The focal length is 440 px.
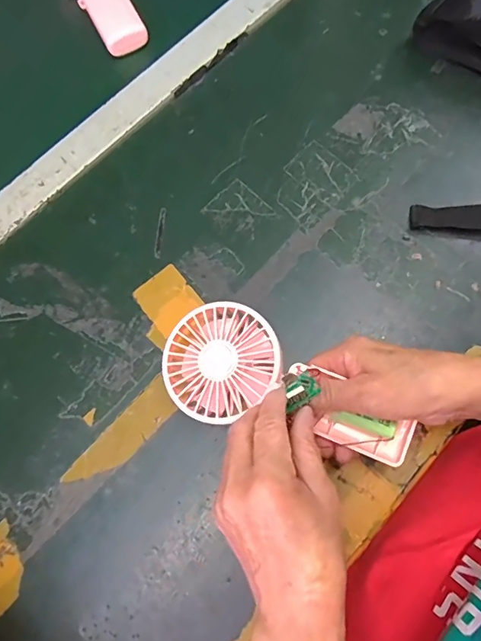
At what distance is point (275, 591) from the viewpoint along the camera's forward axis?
240mm

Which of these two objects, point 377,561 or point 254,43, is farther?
point 254,43

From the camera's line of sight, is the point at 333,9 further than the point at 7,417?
Yes

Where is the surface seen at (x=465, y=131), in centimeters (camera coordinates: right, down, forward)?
(21.3, -17.9, 41.5)

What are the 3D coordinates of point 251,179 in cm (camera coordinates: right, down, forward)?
(1.1, -13.4, 41.9)

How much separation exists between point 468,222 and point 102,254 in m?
0.324

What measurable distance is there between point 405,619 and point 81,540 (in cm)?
23.9

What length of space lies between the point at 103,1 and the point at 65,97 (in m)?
0.106

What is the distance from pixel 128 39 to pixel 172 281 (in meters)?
0.266

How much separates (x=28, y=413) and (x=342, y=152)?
0.364 metres

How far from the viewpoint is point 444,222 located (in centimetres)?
38.3

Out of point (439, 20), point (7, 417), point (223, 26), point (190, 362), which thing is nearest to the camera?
point (190, 362)

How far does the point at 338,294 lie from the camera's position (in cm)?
38.2

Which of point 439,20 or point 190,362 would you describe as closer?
point 190,362

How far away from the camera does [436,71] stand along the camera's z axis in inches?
17.27

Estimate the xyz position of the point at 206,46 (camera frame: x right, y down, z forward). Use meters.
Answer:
(-0.034, -0.281, 0.455)

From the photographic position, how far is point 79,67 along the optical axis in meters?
0.497

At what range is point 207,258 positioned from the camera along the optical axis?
39.9cm

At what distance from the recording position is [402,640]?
304mm

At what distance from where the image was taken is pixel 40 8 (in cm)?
48.6

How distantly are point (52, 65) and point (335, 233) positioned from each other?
1.216 feet

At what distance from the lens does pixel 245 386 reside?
31.5cm

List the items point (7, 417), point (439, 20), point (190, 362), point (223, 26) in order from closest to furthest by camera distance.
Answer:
1. point (190, 362)
2. point (7, 417)
3. point (439, 20)
4. point (223, 26)
